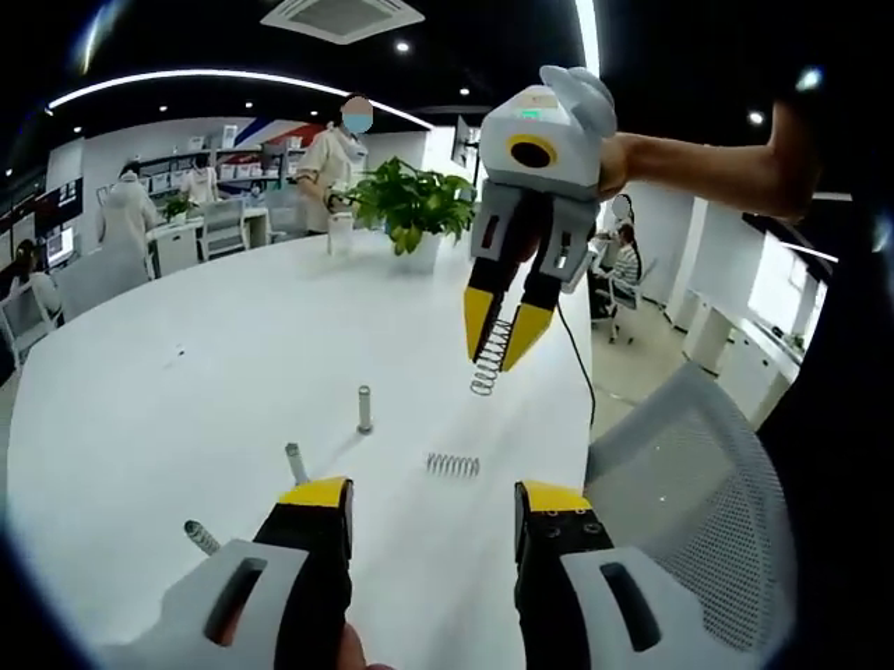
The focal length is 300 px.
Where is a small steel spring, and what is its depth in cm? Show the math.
Position in the image: (442, 464)
Edge pixels: (426, 462), (478, 469)
Size in the image = √((478 - 426)² + (469 - 462)²) = 52 px
Actual size ≈ 5.3 cm
Depth = focal length · actual size / size in the image = 300 · 5.3 / 52 = 30.6 cm
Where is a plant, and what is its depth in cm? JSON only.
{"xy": [421, 201], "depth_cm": 69.7}
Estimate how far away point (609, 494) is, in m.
0.268
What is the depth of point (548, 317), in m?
0.173
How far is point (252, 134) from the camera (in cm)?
358.1
